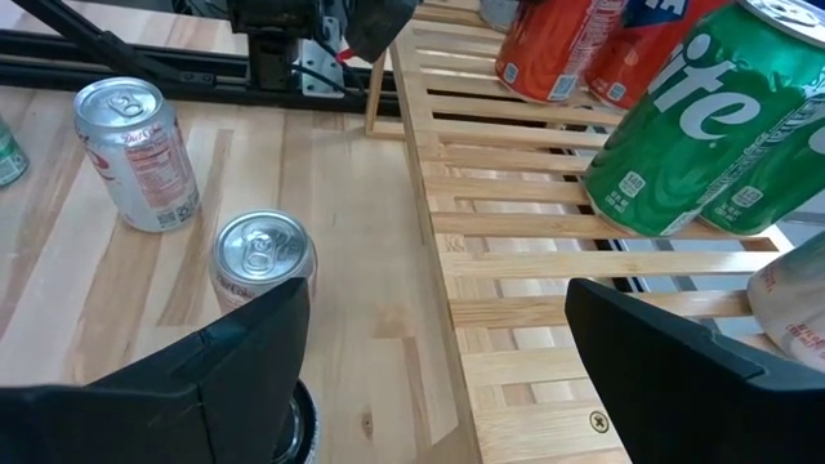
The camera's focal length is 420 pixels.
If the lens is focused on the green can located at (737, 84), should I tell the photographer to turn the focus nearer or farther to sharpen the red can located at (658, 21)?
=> farther
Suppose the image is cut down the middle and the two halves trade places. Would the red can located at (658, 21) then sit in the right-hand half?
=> no
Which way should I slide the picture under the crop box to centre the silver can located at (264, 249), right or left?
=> right
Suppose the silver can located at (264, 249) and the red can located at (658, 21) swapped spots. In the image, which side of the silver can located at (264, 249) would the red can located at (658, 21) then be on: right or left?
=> left
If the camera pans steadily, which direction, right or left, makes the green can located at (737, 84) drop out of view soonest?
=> left
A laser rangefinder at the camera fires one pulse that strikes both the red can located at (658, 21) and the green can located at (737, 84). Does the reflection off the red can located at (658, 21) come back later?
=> yes
